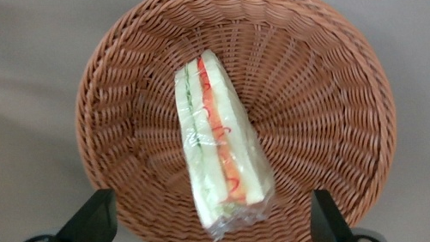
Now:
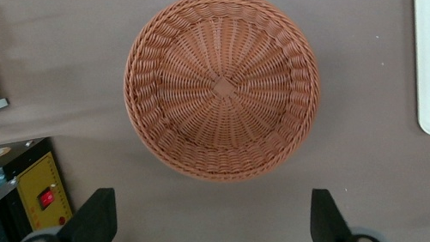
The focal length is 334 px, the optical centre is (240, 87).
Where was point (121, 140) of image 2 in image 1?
[59, 140]
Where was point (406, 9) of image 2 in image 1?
out of view
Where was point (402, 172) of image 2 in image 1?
out of view
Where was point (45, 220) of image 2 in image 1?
out of view
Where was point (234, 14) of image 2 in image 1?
[299, 32]
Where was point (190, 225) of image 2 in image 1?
out of view
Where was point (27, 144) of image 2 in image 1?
out of view
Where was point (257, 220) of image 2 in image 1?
out of view
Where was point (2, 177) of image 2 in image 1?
out of view
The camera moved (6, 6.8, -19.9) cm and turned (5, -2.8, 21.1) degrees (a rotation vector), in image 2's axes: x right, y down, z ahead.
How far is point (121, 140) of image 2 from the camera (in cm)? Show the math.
In image 1: (59, 140)
Lens distortion: small
With the camera's turn undone = (59, 140) rotated by (-5, 2.8, -21.1) degrees = (111, 228)
Shift in y = 228 − 140 = 88 px
Pixels from centre = 228 − 87 = 141 px
Depth = (focal length × move down − pixels from centre × move ahead) ÷ shift = (334 × 6.8 − 141 × (-19.9)) ÷ 88 = (2271.2 − (-2805.9)) ÷ 88 = 5077.1 ÷ 88 = 57.7 cm
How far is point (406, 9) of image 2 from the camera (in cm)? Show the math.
In image 1: out of view, so can't triangulate
Depth ≈ 52.3 cm
